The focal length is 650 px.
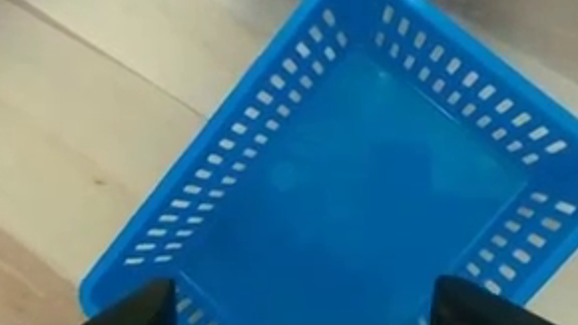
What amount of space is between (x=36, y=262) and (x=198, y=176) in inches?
4.32

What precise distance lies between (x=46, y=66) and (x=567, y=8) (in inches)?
8.62

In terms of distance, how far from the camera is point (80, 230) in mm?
285

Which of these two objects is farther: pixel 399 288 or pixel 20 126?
pixel 20 126

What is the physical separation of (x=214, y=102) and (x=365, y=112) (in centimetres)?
6.4

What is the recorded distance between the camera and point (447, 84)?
24.0 cm

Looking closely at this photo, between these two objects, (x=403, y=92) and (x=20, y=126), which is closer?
(x=403, y=92)

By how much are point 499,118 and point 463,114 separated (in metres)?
0.022

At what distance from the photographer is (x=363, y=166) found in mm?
267

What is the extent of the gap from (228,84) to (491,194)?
4.57 inches

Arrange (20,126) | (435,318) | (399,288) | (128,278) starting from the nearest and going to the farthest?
(435,318)
(128,278)
(399,288)
(20,126)

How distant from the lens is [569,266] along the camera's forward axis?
256mm

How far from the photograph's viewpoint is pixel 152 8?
28.2cm

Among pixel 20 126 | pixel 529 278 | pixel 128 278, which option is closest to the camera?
pixel 529 278

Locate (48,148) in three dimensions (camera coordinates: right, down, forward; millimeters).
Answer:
(-109, -6, 288)

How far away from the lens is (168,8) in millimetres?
281

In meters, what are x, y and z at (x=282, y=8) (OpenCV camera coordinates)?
(-0.004, -0.064, 0.274)

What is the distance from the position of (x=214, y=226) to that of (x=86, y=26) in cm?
10.6

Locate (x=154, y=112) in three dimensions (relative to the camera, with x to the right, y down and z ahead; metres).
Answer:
(-0.059, -0.022, 0.281)

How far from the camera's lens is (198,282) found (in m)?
0.276

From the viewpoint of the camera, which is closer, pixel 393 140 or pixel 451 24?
pixel 451 24

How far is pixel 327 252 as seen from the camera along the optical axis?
0.268m

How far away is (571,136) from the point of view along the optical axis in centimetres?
20.4
